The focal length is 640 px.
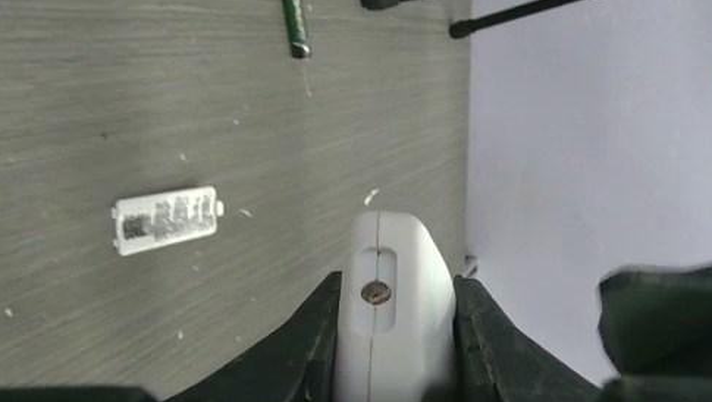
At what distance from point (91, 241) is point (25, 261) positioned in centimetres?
3.0

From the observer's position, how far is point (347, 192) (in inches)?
18.57

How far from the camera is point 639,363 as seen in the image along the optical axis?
9.44 inches

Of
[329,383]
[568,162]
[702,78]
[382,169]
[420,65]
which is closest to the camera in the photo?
[329,383]

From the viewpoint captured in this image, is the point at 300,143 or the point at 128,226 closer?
the point at 128,226

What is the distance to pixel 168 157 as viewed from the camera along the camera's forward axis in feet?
0.986

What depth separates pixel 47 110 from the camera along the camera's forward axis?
9.50 inches

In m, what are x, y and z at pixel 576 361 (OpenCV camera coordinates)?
(0.286, 0.209, 0.798)

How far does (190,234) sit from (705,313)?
230 millimetres

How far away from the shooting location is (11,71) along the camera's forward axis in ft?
0.745

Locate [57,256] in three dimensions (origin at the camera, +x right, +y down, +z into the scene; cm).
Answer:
(-11.3, 2.1, 25.1)

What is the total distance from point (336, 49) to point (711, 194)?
0.495 metres

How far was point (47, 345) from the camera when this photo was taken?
0.249m

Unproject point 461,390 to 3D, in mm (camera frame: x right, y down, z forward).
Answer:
(17, 30, 100)

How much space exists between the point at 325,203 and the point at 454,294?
1.057ft

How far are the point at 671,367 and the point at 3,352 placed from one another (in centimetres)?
25.1

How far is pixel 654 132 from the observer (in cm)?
69.7

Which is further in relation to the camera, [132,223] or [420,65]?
[420,65]

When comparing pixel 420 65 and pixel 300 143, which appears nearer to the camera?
pixel 300 143

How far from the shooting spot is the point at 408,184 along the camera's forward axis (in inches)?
23.01

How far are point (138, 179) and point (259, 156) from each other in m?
0.091

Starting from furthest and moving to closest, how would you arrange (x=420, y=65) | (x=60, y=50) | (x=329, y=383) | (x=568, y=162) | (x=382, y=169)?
(x=568, y=162) > (x=420, y=65) > (x=382, y=169) > (x=60, y=50) > (x=329, y=383)

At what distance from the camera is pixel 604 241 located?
74.6cm
